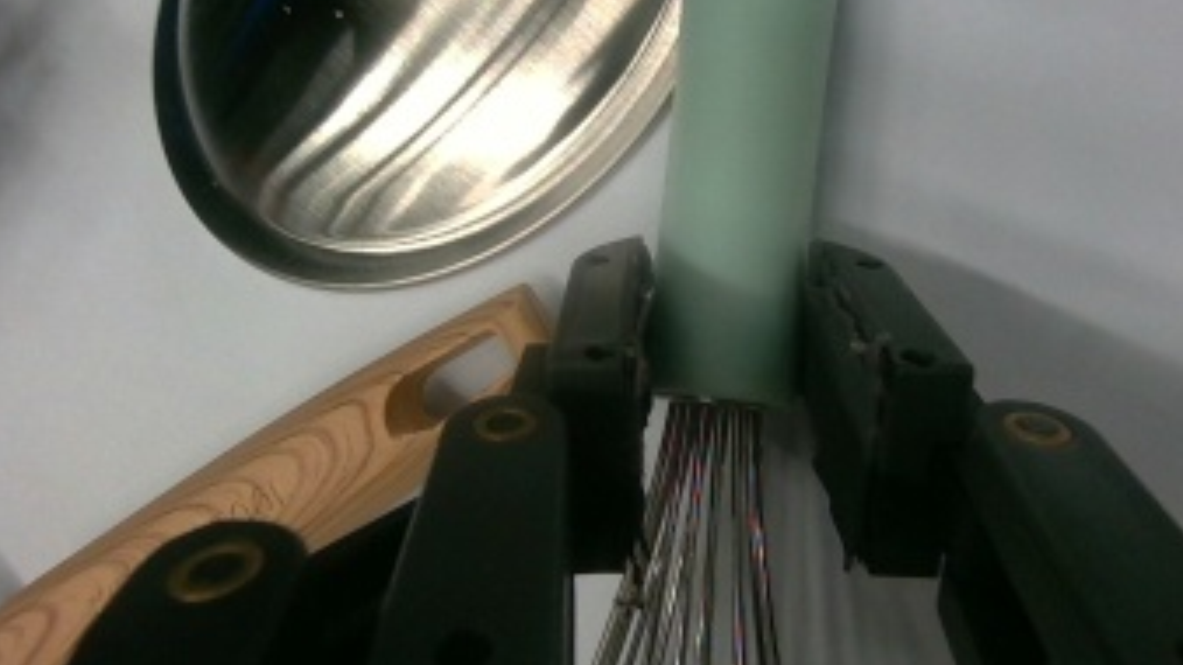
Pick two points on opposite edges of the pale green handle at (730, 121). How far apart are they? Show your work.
Real span ≈ 1.8 cm
Edges: (673, 116), (816, 130)
Apparent span = sqrt((816 - 673)^2 + (130 - 116)^2) = 144 px
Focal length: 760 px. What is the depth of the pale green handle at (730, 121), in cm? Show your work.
Distance from the camera = focal length * real span / apparent span = 760 * 1.8 / 144 = 9.5 cm
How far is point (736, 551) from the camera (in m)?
0.093
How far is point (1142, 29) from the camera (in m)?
0.110
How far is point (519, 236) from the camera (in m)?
0.138
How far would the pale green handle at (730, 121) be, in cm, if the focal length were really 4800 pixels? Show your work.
Distance from the camera = focal length * real span / apparent span = 4800 * 1.8 / 144 = 60.0 cm
